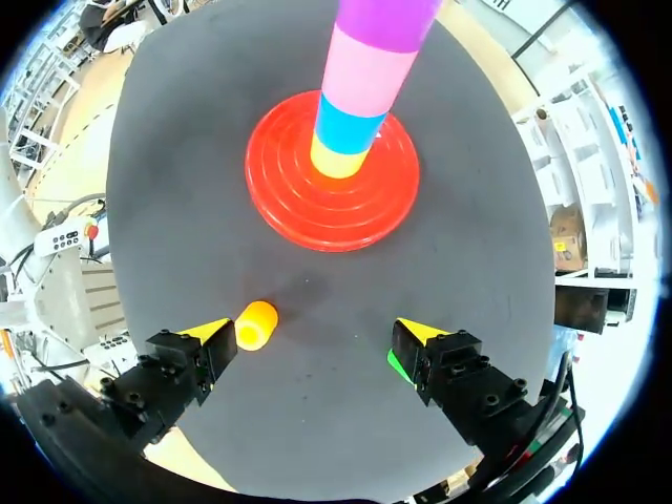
**Question:** Depth reading at the point at column 399, row 391? Tell me briefly.
**Answer:** 20.9 cm or so.

**Question:** Estimate the distance between the camera and the point at column 362, row 247. Tell me briefly.
**Answer:** That's 21.1 cm.

**Question:** depth from camera for the point at column 177, row 139
Tell me briefly.
**Answer:** I'd estimate 20.0 cm.

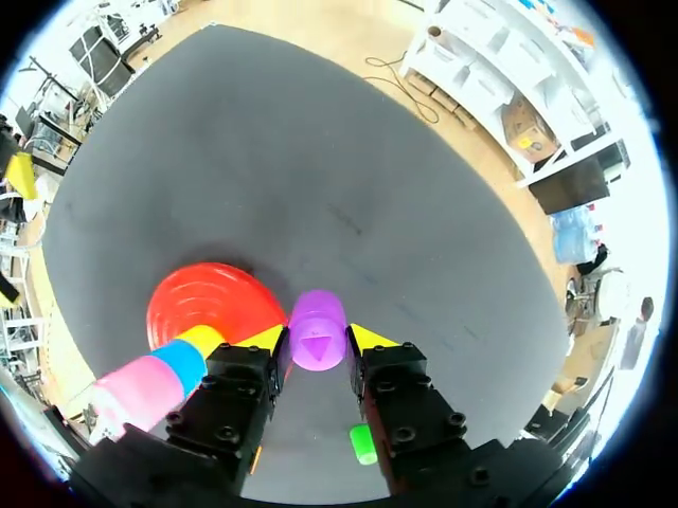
**Question:** Depth reading at the point at column 155, row 320? Tell me briefly.
**Answer:** 18.8 cm or so.

**Question:** Estimate the distance between the camera and the point at column 481, row 327. Tell me briefly.
**Answer:** That's 23.5 cm.

**Question:** depth from camera for the point at column 319, row 180
Tell me briefly.
**Answer:** I'd estimate 23.7 cm.

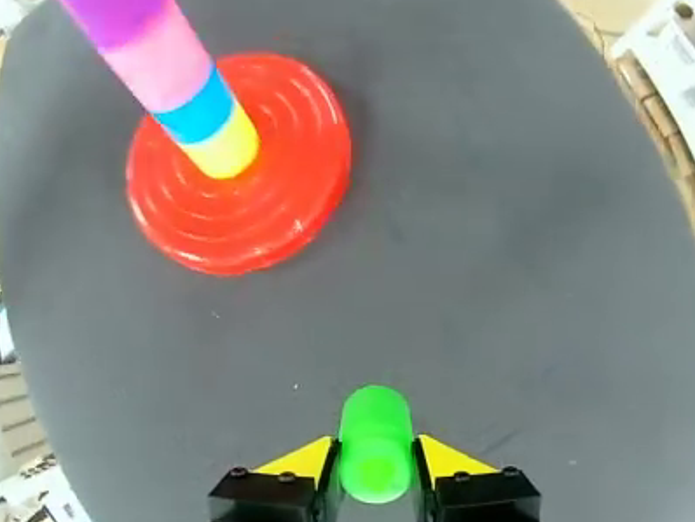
**Question:** Depth reading at the point at column 191, row 58? Tell me briefly.
**Answer:** 13.9 cm or so.

**Question:** Estimate the distance between the camera and the point at column 91, row 398. Tell me briefly.
**Answer:** That's 24.6 cm.

**Question:** depth from camera for the point at column 571, row 407
Tell me briefly.
**Answer:** I'd estimate 24.0 cm.

